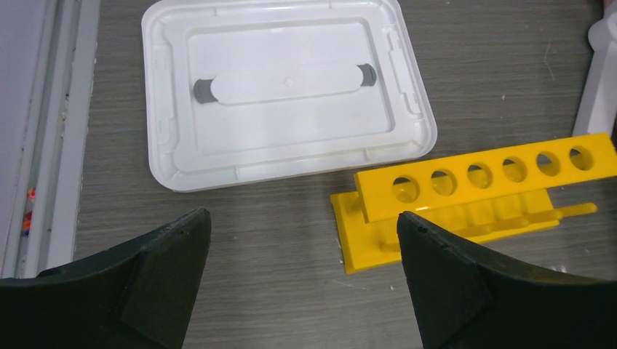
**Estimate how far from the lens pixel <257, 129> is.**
Approx. 12.9 in.

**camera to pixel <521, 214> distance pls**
Approx. 12.8 in.

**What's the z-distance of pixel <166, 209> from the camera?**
Approx. 11.8 in.

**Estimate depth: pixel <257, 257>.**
Approx. 11.7 in.

